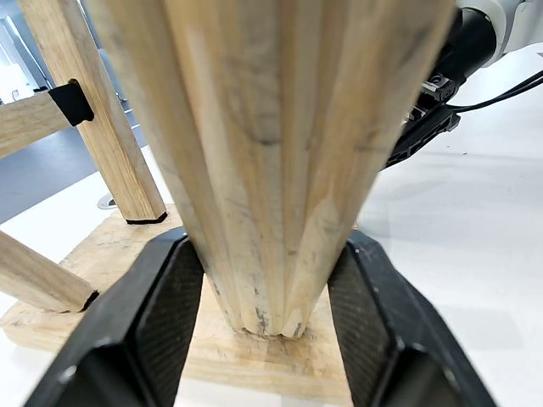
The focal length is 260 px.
Which one's nearer, pixel (x=23, y=287) or pixel (x=81, y=71)?
A: pixel (x=23, y=287)
B: pixel (x=81, y=71)
A
How far away from the viewer does the seat board located at (x=110, y=253) sit?
A: 8 inches
B: 4 inches
A
Quick one: depth of pixel (x=34, y=112)?
A: 13 inches
B: 3 inches
C: 6 inches
C
Next: pixel (x=78, y=264) or pixel (x=319, y=231), which is closer to the camera?
A: pixel (x=78, y=264)
B: pixel (x=319, y=231)
B
How far is pixel (x=136, y=165) from me, looking through this camera?
A: 8 inches
B: 31 inches
C: 16 inches
A
